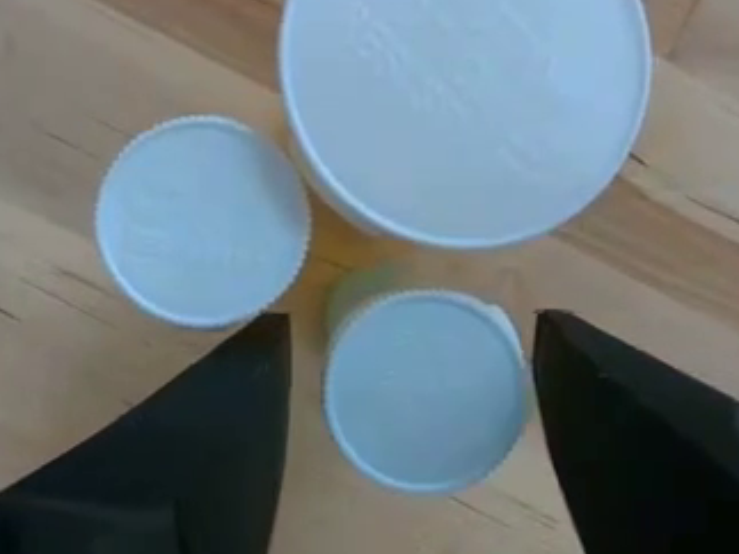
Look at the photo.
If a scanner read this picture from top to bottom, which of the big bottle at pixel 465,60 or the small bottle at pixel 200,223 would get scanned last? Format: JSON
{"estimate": "the small bottle"}
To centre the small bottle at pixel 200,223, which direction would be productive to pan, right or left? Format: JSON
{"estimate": "left"}
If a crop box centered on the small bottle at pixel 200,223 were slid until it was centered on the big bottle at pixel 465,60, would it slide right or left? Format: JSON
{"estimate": "right"}
